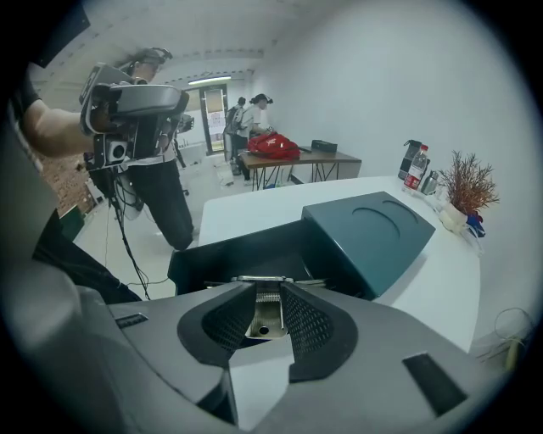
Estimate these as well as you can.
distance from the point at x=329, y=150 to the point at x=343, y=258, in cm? ~145.4 centimetres
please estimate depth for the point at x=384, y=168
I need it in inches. ~35.6 inches
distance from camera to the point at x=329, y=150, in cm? ~123.8 centimetres
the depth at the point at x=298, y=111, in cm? ~181.3 centimetres
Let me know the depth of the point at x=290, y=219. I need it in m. ~0.313 metres
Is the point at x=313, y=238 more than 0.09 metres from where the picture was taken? yes
